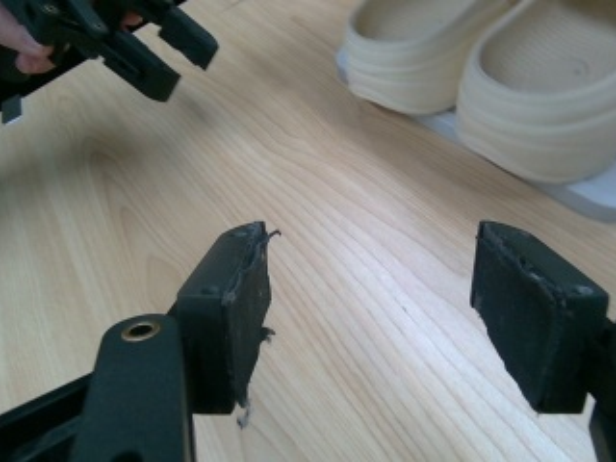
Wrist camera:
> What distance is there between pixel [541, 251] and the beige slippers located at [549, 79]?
approximately 6.8 inches
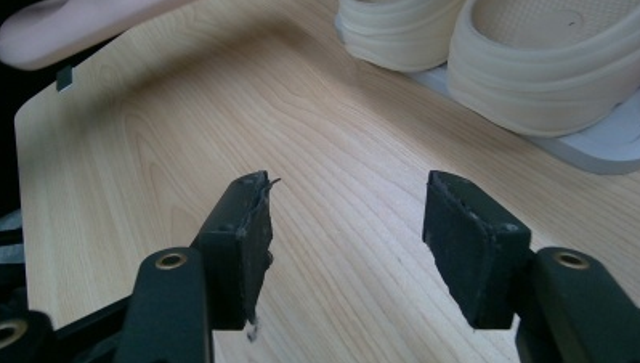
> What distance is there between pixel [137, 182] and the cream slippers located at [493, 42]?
approximately 10.7 inches
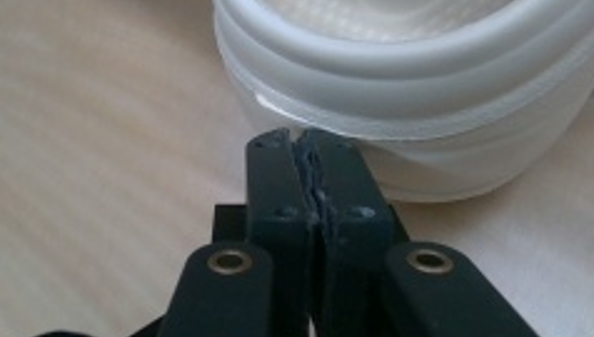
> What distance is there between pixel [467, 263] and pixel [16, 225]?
approximately 5.6 inches
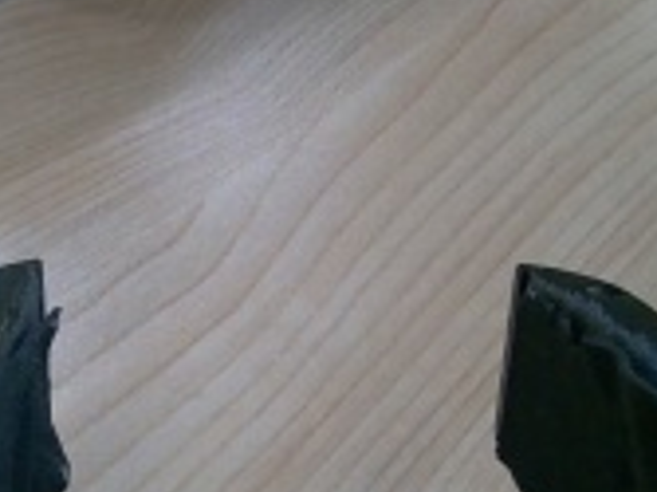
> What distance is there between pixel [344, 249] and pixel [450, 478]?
approximately 2.1 inches
